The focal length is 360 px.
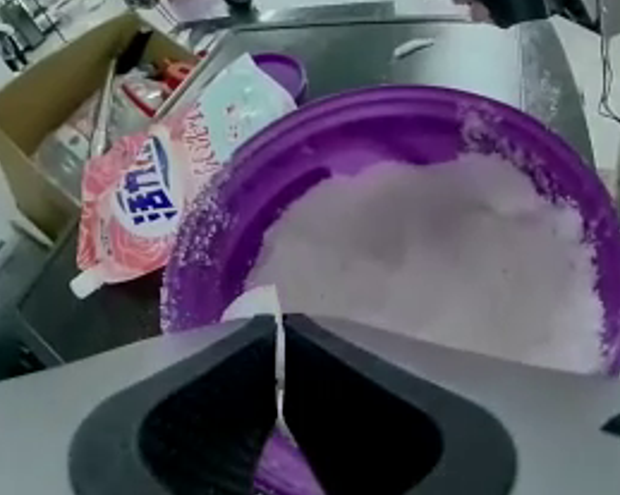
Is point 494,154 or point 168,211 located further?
point 168,211

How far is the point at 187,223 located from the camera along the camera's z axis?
14.8 centimetres

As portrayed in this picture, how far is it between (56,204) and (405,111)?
2.392ft

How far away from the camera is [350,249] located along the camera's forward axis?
197 mm

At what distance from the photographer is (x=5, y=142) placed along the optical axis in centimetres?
55.6

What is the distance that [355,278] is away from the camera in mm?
195

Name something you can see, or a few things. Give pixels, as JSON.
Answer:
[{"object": "thin white scoop", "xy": [281, 347]}]

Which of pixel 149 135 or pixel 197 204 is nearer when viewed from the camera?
pixel 197 204

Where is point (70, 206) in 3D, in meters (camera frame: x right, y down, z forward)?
(-0.446, -0.055, 0.595)

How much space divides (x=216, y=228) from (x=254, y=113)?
182mm

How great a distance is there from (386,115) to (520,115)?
0.06 metres

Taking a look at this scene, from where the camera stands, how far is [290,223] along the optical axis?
7.92 inches

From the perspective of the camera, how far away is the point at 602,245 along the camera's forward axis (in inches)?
4.65

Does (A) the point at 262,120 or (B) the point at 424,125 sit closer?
(B) the point at 424,125

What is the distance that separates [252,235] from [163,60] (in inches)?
36.58

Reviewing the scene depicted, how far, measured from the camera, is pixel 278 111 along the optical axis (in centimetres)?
31.1

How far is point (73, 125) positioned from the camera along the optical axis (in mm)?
748

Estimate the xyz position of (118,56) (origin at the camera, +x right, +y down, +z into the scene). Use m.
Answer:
(-0.545, -0.519, 0.831)
